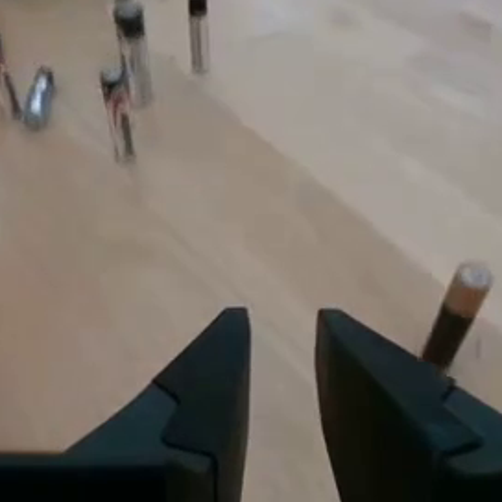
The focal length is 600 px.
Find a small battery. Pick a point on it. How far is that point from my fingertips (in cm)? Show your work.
Where the fingertips would meet: pixel (287, 327), depth ≈ 10.9 cm
Small battery: pixel (111, 80), depth ≈ 24.9 cm
Ahead = object depth - fingertip depth = 24.9 - 10.9 = 14.0 cm
Right of the fingertips ≈ -5.9 cm
Down from the fingertips ≈ -7.9 cm
Total distance = √(ahead² + right² + down²) = √(14.0² + (-5.9)² + (-7.9)²) = 17.1 cm
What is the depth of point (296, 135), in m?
0.288
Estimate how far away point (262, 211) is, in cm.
25.0
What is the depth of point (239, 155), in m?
0.278
